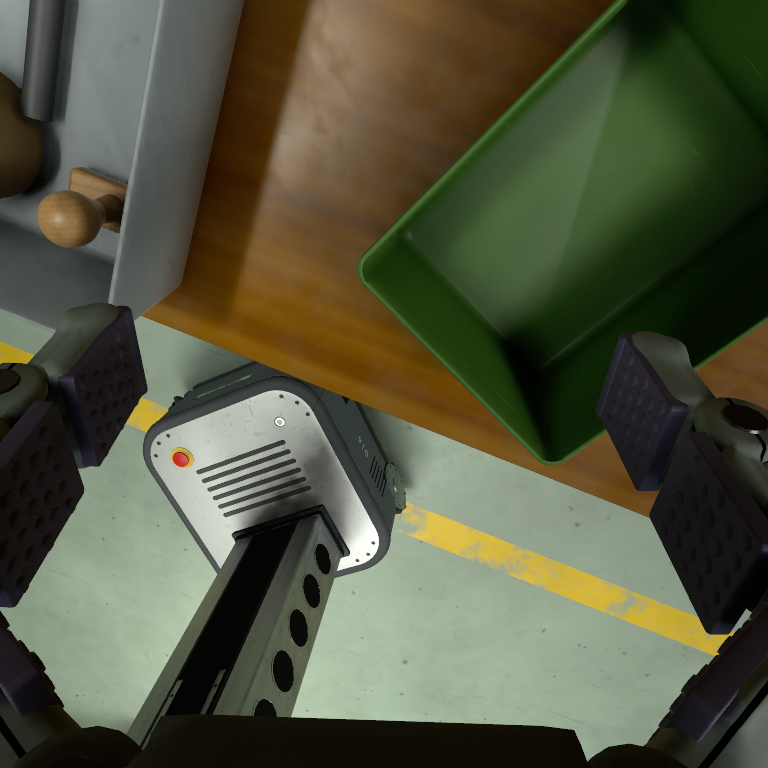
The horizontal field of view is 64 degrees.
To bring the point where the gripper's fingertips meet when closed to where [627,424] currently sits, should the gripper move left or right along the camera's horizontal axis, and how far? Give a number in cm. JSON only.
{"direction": "right", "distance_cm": 5.3}

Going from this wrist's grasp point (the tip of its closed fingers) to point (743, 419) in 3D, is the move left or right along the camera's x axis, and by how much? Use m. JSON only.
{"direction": "right", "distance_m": 0.065}

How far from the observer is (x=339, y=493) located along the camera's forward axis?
47.50 inches

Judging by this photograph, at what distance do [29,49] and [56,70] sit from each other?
0.02 meters

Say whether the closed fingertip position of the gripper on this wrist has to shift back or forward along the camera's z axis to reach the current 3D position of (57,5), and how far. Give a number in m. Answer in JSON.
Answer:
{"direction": "forward", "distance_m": 0.208}

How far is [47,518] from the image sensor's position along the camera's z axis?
0.339ft

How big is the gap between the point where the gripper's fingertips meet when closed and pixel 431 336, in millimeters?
177

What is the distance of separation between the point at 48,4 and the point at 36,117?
0.205 feet

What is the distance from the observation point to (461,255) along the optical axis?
0.39m

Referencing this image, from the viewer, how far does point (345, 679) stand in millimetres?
1767

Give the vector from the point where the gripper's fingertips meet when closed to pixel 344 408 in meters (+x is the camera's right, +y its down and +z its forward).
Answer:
(-0.078, 0.056, 1.099)

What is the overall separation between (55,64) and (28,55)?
14mm

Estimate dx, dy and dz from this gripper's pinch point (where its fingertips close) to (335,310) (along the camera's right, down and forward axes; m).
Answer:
(-0.031, -0.044, 0.276)

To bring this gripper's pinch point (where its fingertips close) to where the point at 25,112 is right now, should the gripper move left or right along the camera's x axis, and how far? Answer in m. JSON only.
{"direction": "left", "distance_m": 0.216}

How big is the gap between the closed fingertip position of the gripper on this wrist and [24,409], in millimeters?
70

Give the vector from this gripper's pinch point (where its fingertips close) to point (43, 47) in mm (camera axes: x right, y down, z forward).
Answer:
(-196, -190, 214)

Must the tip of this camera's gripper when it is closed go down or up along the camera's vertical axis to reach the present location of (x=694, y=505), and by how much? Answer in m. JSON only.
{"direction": "down", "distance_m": 0.026}

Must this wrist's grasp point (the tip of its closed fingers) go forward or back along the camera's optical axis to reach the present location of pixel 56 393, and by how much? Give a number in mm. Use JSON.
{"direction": "back", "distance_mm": 29}

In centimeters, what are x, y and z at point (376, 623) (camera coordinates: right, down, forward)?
(-2.0, 65.3, 166.3)

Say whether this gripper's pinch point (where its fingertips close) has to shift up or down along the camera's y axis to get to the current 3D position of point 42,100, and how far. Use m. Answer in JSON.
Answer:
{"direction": "up", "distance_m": 0.165}
